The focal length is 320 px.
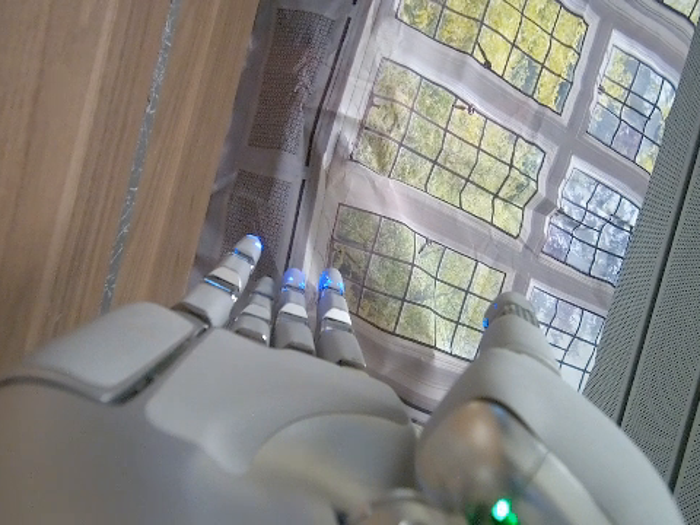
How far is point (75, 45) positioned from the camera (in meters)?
0.182

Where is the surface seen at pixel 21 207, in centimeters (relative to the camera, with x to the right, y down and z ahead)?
(-18.2, -2.8, 17.0)

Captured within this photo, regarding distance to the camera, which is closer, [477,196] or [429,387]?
[429,387]

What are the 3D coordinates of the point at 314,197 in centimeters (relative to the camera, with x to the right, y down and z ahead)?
(-6.0, -9.7, 53.1)

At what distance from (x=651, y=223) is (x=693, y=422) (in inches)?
25.24

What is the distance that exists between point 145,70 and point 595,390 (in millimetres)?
1640

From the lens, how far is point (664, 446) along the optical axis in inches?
44.22

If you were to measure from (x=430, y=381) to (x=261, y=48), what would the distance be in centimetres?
57.6

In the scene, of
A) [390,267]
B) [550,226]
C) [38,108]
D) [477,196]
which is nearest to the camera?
[38,108]

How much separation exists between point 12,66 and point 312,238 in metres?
0.411

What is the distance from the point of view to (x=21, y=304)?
18.5 cm

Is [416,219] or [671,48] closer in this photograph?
[416,219]

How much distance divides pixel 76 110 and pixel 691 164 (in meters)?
1.824

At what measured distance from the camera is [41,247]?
19.0 cm

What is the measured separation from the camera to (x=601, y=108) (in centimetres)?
65.4

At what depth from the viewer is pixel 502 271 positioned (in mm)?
615

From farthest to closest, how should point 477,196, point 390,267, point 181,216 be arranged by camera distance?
point 477,196 → point 390,267 → point 181,216

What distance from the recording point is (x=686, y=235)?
49.58 inches

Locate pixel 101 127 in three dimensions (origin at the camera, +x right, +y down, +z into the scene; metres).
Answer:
(-0.176, -0.088, 0.221)

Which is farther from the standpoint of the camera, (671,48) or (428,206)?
(671,48)

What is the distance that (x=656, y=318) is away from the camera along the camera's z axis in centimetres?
125.0

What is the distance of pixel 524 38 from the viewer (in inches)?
23.39

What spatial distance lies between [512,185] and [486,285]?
0.563 ft
